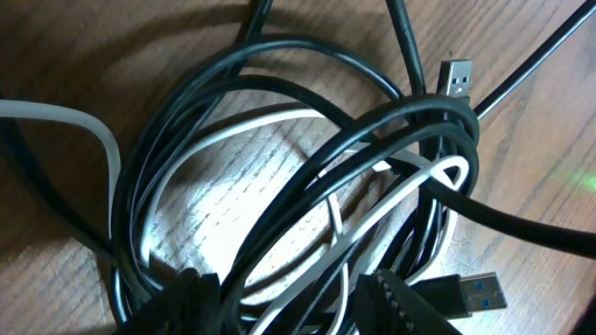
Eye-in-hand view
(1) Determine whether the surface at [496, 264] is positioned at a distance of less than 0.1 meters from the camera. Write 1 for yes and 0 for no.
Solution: 0
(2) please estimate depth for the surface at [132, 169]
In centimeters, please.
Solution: 10 centimeters
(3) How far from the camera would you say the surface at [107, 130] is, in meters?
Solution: 0.10 meters
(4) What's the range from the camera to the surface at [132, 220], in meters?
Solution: 0.11 meters
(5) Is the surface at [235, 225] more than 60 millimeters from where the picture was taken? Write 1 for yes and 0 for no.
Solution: 1
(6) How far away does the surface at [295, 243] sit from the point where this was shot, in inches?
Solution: 6 inches
